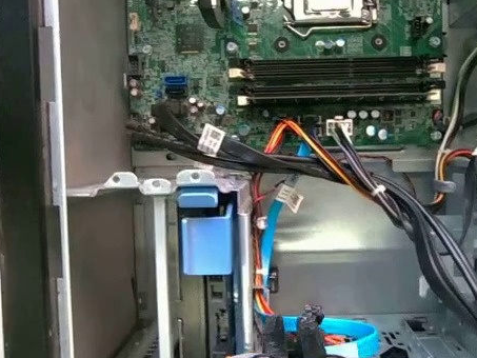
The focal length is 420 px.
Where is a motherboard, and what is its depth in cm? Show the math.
Location: (269, 17)
Edges: (128, 30), (442, 30)
Span in pixels = 442 - 128 = 314 px
Real span ≈ 24.3 cm
Distance = focal length × real span / span in pixels = 420 × 24.3 / 314 = 32.5 cm
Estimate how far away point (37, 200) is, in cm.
17.2
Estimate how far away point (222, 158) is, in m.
0.266
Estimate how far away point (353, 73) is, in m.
0.316
